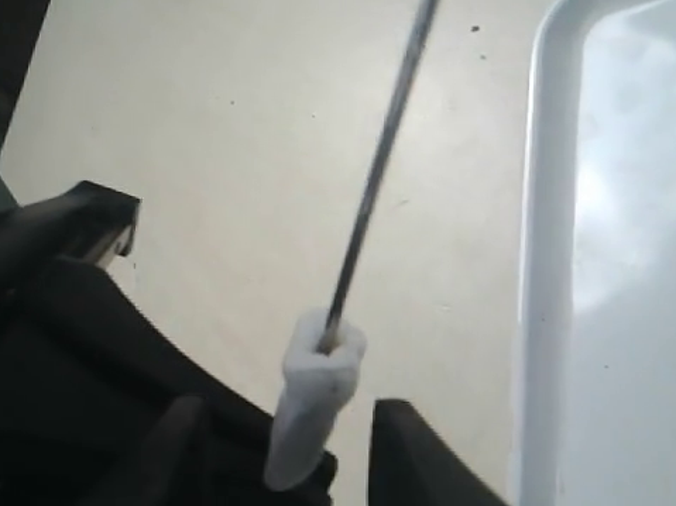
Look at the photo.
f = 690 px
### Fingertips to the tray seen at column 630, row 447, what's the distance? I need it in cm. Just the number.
19.7

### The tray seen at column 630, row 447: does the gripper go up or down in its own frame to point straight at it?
down

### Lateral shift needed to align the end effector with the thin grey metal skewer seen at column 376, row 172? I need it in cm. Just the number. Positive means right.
+4.9

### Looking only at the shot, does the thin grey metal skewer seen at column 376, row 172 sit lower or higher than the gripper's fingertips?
higher

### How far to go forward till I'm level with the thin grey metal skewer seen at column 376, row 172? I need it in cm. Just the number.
27.6

